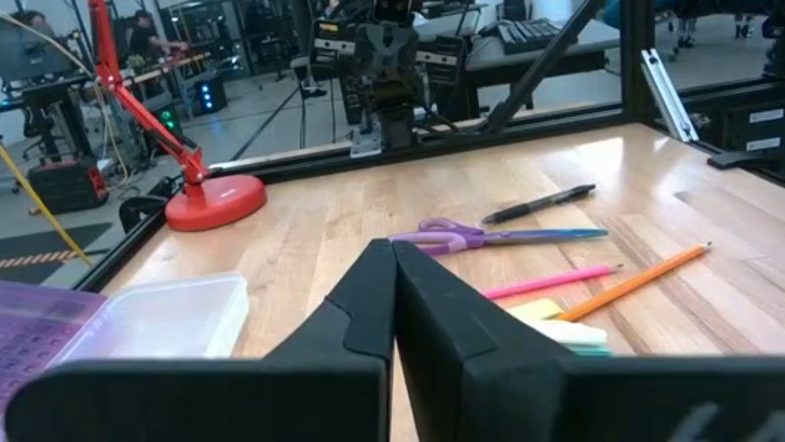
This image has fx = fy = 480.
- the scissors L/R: right
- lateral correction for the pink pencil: right 178 millimetres
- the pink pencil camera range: 391 millimetres
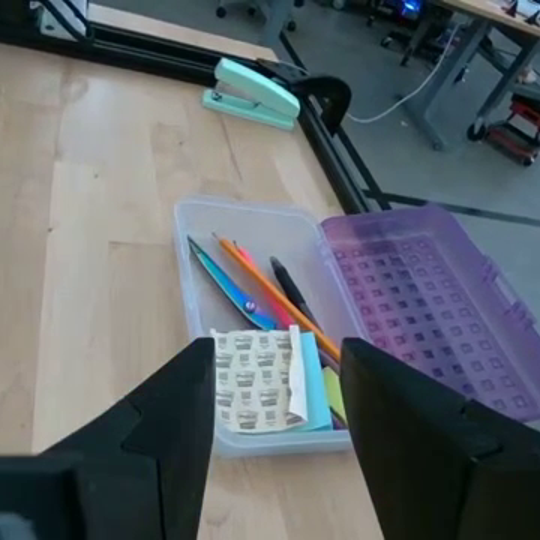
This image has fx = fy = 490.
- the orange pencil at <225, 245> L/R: left
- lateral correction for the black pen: right 32 millimetres
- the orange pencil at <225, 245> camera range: 409 millimetres
